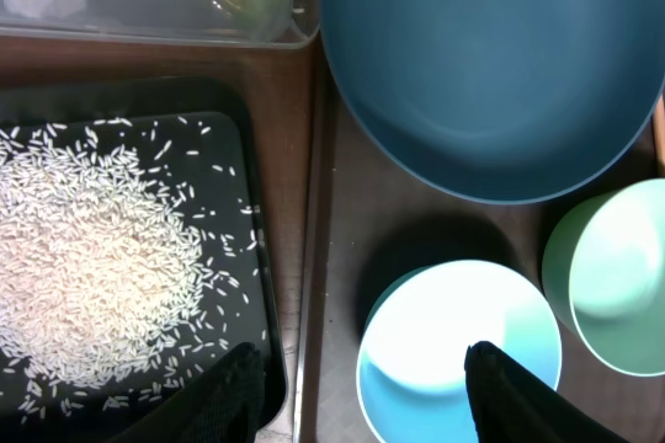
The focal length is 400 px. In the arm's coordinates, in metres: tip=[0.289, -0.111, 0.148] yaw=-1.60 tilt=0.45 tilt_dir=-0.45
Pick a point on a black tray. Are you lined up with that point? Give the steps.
Black tray: pixel (149, 102)
Going straight down, the gripper lands at: (311, 264)
Gap right in the image ≈ -0.091 m
Gap up in the image ≈ 0.093 m
Image right, in the arm's axes = (cos(yaw), sin(yaw)) = (cos(-1.60), sin(-1.60)) = (-0.029, -1.000)
Image up, in the arm's axes = (-sin(yaw), cos(yaw)) = (1.000, -0.029)
Move = gap right × image right + gap up × image up = -0.091 × (-0.029, -1.000) + 0.093 × (1.000, -0.029) = (0.096, 0.088) m
Target = tip + move = (0.289, -0.111) + (0.096, 0.088) = (0.385, -0.023) m
Distance to move = √(0.096² + 0.088²) = 0.130 m
Lined up (within 0.02 m)? 0.130 ≥ 0.02, so no
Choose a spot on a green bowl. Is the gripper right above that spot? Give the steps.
Green bowl: pixel (642, 265)
Going straight down, the gripper lands at: (311, 264)
Gap right in the image ≈ 0.233 m
Gap up in the image ≈ -0.003 m
Image right, in the arm's axes = (cos(yaw), sin(yaw)) = (cos(-1.60), sin(-1.60)) = (-0.029, -1.000)
Image up, in the arm's axes = (-sin(yaw), cos(yaw)) = (1.000, -0.029)
Move = gap right × image right + gap up × image up = 0.233 × (-0.029, -1.000) + (-0.003) × (1.000, -0.029) = (-0.010, -0.233) m
Target = tip + move = (0.289, -0.111) + (-0.010, -0.233) = (0.279, -0.344) m
Distance to move = √((-0.010)² + (-0.233)²) = 0.233 m
Lined up (within 0.02 m)? 0.233 ≥ 0.02, so no
